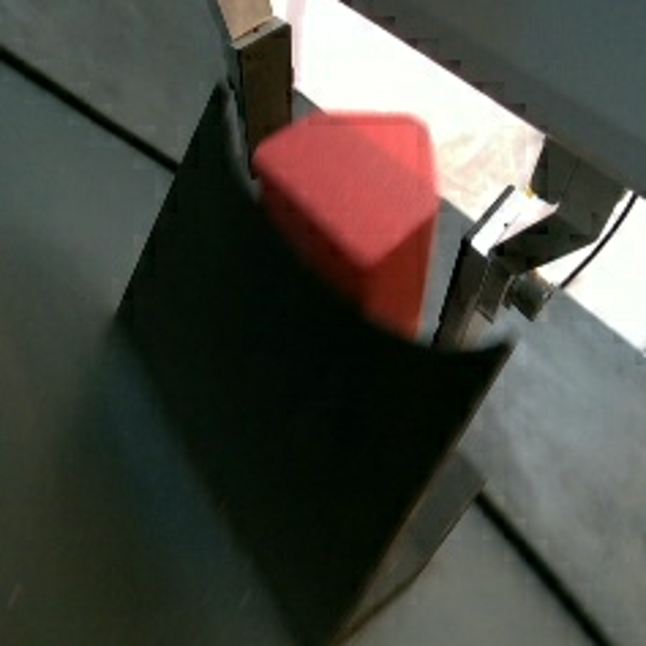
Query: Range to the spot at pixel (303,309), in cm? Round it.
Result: approx. 12 centimeters
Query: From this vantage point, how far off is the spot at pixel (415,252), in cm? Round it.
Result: approx. 12 centimeters
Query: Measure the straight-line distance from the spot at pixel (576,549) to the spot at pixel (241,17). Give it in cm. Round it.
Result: approx. 30 centimeters
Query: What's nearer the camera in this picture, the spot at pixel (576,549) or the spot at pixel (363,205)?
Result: the spot at pixel (363,205)
